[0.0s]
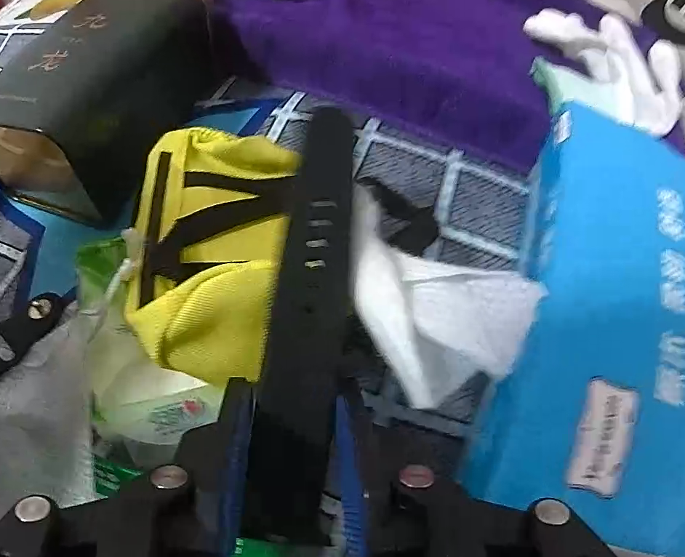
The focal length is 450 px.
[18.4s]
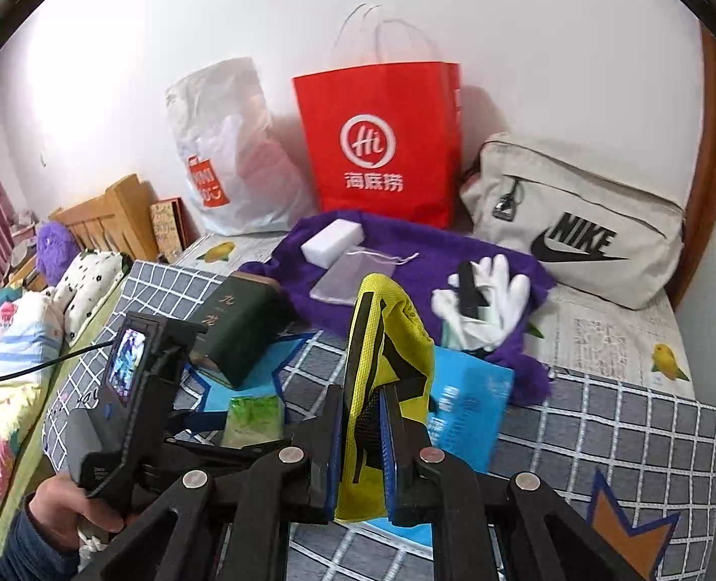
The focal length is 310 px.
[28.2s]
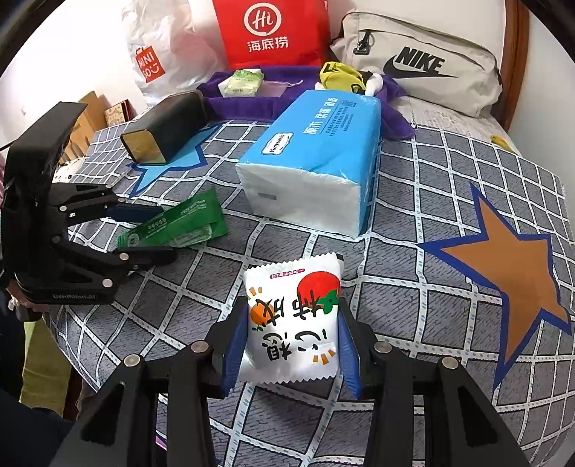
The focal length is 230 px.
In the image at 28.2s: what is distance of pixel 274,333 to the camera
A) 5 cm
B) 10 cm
B)
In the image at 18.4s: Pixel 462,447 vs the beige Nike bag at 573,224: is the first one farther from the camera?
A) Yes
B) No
B)
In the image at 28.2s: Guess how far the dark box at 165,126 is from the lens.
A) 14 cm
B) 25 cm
B)
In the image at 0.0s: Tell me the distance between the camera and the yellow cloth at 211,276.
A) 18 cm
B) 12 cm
B)
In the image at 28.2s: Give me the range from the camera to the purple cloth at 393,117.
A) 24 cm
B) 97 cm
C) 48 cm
A)
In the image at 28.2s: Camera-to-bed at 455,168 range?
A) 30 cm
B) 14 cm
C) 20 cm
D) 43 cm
C)
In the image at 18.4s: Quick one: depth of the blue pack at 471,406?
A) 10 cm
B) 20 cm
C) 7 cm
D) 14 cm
B)
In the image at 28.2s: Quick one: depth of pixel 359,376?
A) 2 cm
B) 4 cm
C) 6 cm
C)
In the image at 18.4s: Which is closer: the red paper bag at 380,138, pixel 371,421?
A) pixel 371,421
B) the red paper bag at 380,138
A)
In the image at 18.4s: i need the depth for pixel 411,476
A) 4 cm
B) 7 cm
B)
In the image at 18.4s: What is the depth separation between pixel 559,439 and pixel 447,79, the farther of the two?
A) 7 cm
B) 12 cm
B)
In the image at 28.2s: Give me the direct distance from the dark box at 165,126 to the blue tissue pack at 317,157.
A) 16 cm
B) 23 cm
B)
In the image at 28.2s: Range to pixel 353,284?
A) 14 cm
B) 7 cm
A)
